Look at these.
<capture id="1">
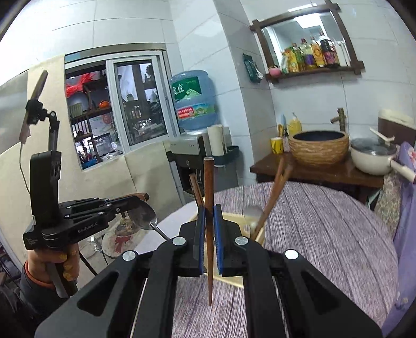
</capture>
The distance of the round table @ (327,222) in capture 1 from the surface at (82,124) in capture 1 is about 1.379 metres.
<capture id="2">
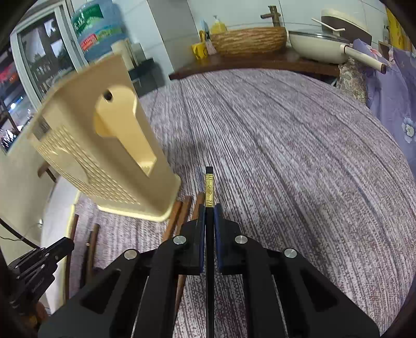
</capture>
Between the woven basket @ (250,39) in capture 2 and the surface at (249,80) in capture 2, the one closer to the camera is the surface at (249,80) in capture 2.
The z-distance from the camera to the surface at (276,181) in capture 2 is 0.155 metres.
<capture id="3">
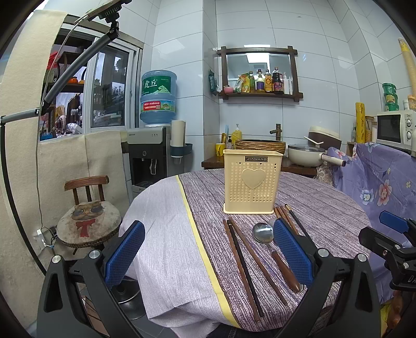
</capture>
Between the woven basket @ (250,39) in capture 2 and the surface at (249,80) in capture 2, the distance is 0.307 metres.
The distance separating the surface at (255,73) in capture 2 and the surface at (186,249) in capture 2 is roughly 0.472 metres.
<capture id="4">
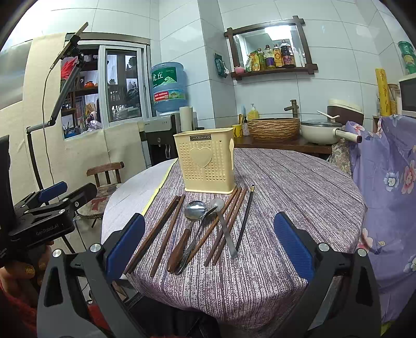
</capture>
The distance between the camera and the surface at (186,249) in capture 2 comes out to 0.069 metres.
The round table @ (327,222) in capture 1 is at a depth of 0.364 metres.
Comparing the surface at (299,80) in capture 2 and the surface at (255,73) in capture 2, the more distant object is the surface at (255,73) in capture 2.
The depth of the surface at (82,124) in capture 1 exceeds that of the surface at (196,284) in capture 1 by 0.544 metres.
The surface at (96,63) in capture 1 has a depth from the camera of 0.722 metres.
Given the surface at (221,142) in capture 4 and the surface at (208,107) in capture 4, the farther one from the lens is the surface at (208,107) in capture 4.
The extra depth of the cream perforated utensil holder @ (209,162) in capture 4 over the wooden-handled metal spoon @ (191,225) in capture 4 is 0.091 metres.
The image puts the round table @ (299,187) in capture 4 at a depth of 0.358 metres.
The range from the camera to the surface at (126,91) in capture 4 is 1.068 metres.
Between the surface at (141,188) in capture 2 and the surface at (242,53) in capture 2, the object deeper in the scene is the surface at (242,53) in capture 2.
